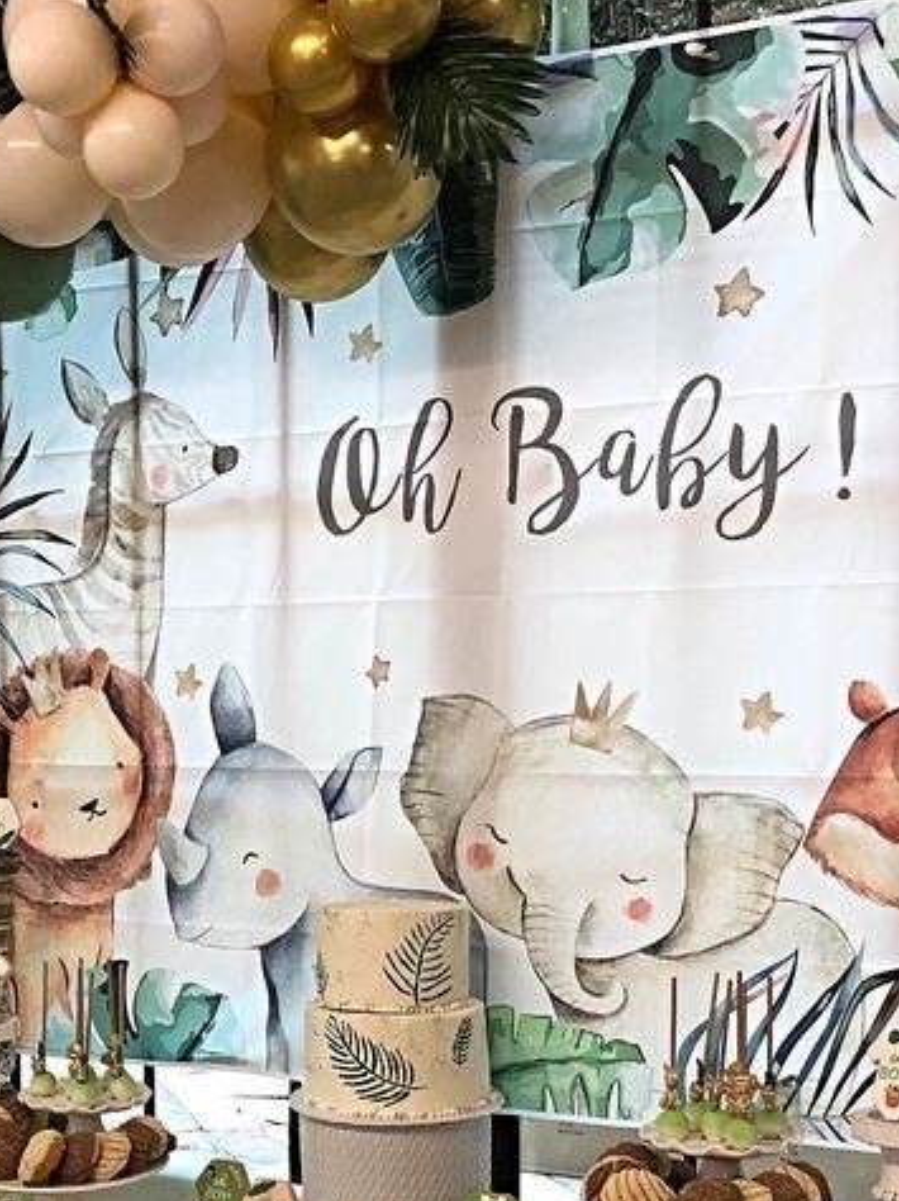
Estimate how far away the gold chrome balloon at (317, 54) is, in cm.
188.0
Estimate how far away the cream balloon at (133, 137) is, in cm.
184.3
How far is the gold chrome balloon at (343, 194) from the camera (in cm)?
196.7
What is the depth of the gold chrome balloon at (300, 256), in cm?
217.6
